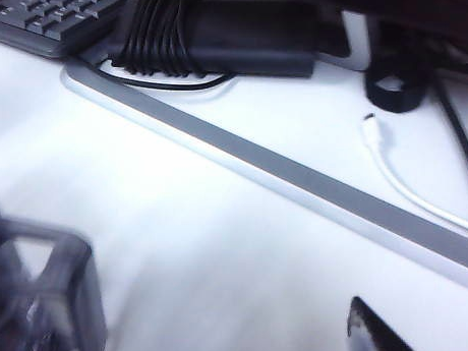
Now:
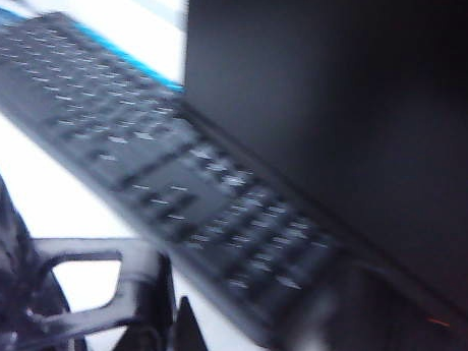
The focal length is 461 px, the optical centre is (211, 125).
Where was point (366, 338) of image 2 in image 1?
[131, 31]
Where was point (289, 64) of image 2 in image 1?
out of view
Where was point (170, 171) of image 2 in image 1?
out of view
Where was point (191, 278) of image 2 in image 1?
[3, 39]
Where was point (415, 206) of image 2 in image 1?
out of view
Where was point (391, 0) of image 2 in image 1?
out of view
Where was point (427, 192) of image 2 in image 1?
out of view
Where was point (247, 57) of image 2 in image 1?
out of view
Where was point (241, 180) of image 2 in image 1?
out of view
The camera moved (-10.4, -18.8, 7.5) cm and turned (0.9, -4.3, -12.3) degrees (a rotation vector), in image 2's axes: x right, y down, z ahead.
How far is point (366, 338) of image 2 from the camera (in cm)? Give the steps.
Same point in image 1: (131, 31)
Lens distortion: small
Without the rotation = (131, 31) rotated by (-0.9, 4.3, 12.3) degrees = (187, 28)
Disparity in y = 28 - 338 = -310 px
Pixels from centre = 28 - 125 = -97 px
Depth = (focal length × move down - pixels from centre × move ahead) / disparity = (461 × (-18.8) - (-97) × 7.5) / (-310) = (-8666.8 - (-727.5)) / (-310) = -7939.3 / (-310) = 25.6 cm
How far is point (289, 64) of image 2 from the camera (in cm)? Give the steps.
Same point in image 1: out of view, so can't triangulate
Depth ≈ 22.0 cm
